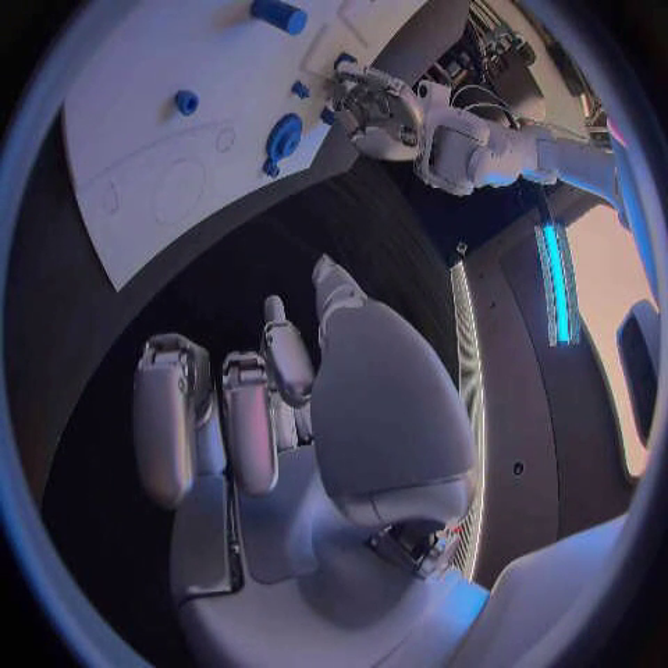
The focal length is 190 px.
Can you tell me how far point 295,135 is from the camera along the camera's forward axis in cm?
19.8

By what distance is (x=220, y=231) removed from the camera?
265 millimetres

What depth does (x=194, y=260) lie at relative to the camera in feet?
0.788

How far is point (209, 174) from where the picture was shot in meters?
0.148

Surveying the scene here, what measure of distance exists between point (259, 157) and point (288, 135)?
0.152 ft

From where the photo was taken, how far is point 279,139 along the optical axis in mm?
189

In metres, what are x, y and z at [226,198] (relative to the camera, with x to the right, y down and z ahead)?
(-0.139, -0.147, 0.205)

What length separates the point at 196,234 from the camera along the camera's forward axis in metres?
0.212

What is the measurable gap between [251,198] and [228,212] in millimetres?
48

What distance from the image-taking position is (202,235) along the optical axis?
22.8 centimetres

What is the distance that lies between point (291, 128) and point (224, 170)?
98 millimetres

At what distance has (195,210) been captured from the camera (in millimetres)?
167

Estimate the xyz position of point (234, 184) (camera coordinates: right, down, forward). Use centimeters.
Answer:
(-12.5, -15.9, 19.9)

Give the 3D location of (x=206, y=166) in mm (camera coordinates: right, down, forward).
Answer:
(-125, -137, 137)

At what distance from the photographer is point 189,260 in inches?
9.11
